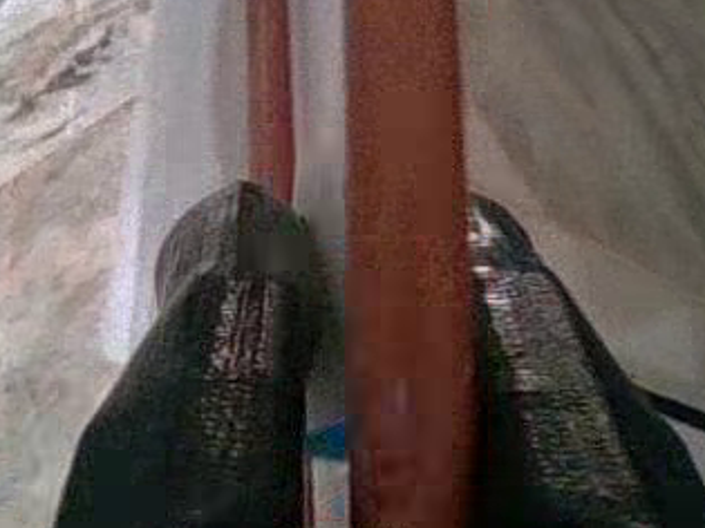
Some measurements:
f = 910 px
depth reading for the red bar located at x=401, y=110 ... 6.2 centimeters
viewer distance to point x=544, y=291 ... 7.4 centimeters
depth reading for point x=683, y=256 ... 99.6 centimeters
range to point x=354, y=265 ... 6.3 centimeters
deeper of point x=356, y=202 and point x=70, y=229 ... point x=70, y=229
